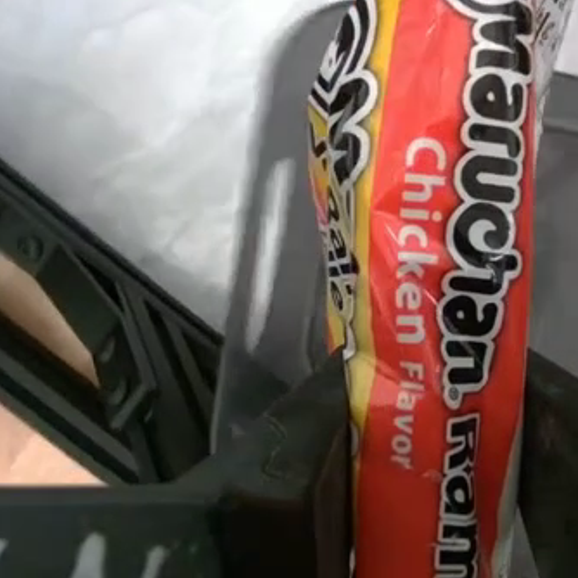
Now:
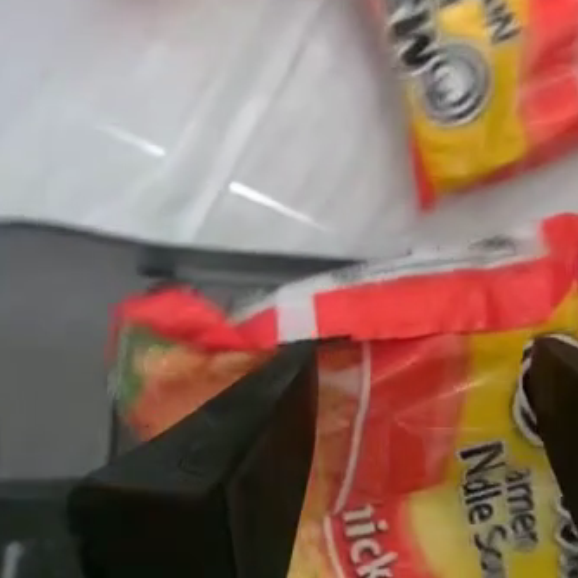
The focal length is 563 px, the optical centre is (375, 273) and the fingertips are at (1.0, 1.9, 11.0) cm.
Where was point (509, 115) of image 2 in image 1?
out of view
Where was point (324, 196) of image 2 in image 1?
[569, 58]
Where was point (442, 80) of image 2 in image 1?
out of view
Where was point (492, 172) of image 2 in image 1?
out of view
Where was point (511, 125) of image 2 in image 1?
out of view
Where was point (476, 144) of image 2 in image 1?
out of view
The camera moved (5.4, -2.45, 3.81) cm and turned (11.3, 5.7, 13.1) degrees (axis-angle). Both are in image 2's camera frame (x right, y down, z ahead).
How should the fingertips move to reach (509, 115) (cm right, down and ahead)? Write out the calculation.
In image 1: out of view, so can't triangulate
Depth ≈ 17.1 cm
Right of the camera = (x - centre x) * depth / focal length = (509 - 375) * 17.1 / 563 = 4.1 cm
Down from the camera = (y - centre y) * depth / focal length = (115 - 273) * 17.1 / 563 = -4.8 cm
From the fingertips = (right, down, depth) - fingertips = (4.1, -4.8, 17.1) - (1.0, 1.9, 11.0) = (3.1, -6.7, 6.1) cm
Between the fingers? no
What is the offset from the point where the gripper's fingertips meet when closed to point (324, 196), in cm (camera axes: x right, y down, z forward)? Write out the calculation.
In image 1: (569, 58)
Lens distortion: small
Without the rotation = (569, 58) rotated by (-11.3, -5.7, -13.1) degrees = (463, 152)
Disparity in x = 463 - 324 = 139 px
Pixels from centre = 463 - 375 = 88 px
Depth = (focal length * move right - pixels from centre * move ahead) / disparity = (563 * 5.4 - 88 * 3.81) / 139 = (3040.2 - 335.28) / 139 = 2704.92 / 139 = 19.5 cm
Right of the camera = (x - centre x) * depth / focal length = (324 - 375) * 19.5 / 563 = -1.8 cm
Down from the camera = (y - centre y) * depth / focal length = (196 - 273) * 19.5 / 563 = -2.7 cm
From the fingertips = (right, down, depth) - fingertips = (-1.8, -2.7, 19.5) - (1.0, 1.9, 11.0) = (-2.8, -4.6, 8.5) cm
Between the fingers? no
